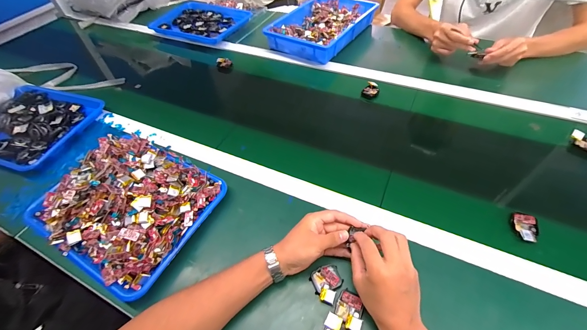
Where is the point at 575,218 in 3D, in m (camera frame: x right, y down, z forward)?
(0.866, 0.163, 0.828)

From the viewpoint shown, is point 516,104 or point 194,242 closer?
point 194,242

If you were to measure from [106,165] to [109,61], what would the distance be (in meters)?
1.06

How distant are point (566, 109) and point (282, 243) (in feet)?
2.40

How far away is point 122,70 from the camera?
1.31 meters

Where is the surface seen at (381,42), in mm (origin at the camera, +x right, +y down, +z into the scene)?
(283, -393, 866)

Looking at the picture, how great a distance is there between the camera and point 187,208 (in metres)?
0.49

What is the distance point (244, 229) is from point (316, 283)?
16.8cm

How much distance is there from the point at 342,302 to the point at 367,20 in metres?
0.86

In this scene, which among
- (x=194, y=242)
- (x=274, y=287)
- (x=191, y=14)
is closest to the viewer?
(x=274, y=287)

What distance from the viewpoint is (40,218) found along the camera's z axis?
1.713 ft

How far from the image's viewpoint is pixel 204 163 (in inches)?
23.24

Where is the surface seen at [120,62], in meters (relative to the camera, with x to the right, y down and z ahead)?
(-0.821, -0.485, 1.281)

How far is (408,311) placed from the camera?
0.33 meters

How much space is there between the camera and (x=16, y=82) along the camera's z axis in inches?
31.59

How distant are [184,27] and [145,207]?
73.4 centimetres

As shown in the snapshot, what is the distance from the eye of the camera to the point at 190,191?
517 mm

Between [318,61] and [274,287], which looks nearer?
[274,287]

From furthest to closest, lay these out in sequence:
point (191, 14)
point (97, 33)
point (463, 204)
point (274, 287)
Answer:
point (97, 33) → point (191, 14) → point (463, 204) → point (274, 287)

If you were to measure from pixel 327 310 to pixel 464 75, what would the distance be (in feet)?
2.50

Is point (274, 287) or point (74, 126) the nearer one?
point (274, 287)

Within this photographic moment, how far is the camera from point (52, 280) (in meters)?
0.59

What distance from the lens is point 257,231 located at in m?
0.51
